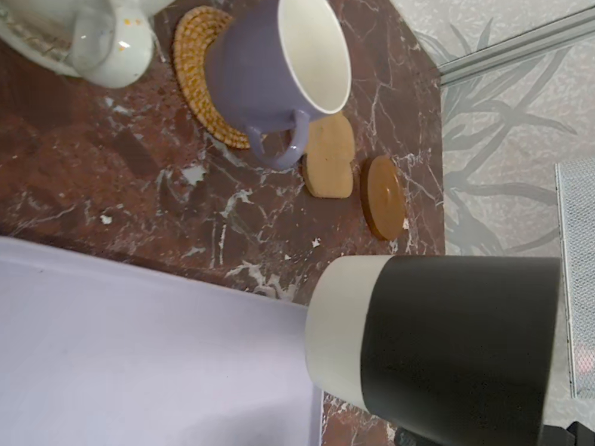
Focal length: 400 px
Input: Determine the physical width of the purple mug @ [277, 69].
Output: About 11.7 cm.
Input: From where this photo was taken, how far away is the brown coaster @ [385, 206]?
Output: Maybe 55.2 cm.
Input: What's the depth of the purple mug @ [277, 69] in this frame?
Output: About 27.7 cm from the camera.
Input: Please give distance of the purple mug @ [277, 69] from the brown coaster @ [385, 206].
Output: They're about 29.9 cm apart.
